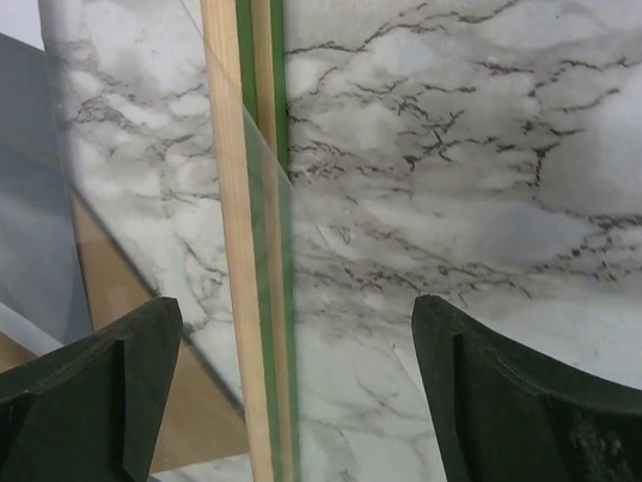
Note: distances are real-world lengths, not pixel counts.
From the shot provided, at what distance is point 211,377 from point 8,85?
7.70 inches

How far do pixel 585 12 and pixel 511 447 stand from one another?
0.370ft

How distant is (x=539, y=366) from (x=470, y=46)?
9.8 cm

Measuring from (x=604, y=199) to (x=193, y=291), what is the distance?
0.640 feet

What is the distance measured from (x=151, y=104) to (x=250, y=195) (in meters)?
0.07

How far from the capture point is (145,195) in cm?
23.9

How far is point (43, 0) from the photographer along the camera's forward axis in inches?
8.37

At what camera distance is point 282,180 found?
0.630ft

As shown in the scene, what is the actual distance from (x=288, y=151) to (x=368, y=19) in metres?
0.06

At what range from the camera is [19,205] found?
0.30m

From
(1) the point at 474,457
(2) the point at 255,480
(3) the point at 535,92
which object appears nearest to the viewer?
(1) the point at 474,457

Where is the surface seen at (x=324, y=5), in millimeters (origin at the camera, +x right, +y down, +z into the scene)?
(1, -78, 156)

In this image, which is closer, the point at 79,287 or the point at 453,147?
the point at 453,147

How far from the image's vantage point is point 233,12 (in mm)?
152

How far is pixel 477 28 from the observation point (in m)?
0.14

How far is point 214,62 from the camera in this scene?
163mm

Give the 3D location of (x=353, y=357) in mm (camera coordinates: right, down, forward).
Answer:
(15, 54, 217)

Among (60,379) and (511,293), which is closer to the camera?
(60,379)

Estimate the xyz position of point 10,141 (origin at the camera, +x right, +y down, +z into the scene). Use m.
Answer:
(-0.184, -0.059, 0.273)

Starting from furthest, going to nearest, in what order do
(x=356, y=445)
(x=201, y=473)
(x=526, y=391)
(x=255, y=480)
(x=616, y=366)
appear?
(x=201, y=473) > (x=255, y=480) > (x=356, y=445) > (x=616, y=366) > (x=526, y=391)

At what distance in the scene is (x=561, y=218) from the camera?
0.15 metres

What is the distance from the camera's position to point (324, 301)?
21.2 centimetres

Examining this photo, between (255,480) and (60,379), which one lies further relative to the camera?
(255,480)
